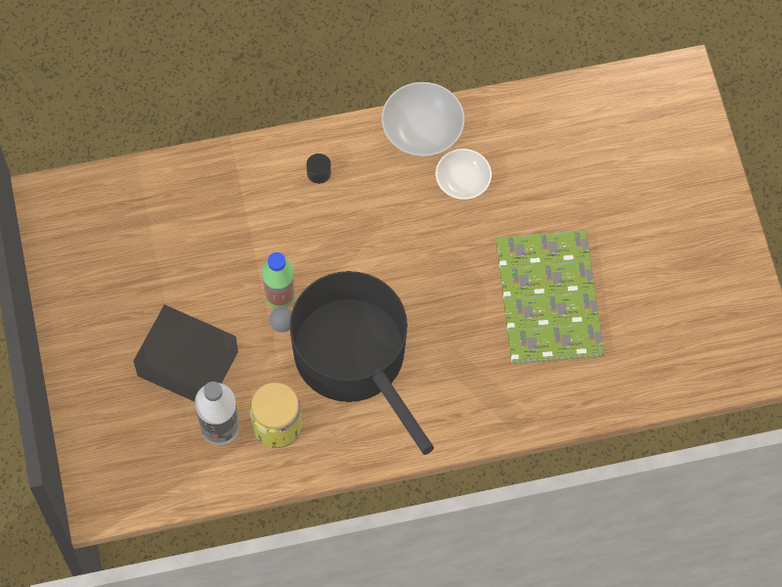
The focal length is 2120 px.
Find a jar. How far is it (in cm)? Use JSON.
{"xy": [276, 415], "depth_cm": 353.4}
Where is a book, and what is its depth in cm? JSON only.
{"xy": [549, 296], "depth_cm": 372.6}
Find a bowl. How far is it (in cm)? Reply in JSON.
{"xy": [422, 118], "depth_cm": 386.9}
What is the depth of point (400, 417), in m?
3.52
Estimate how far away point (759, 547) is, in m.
3.59
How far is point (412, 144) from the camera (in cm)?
384.9
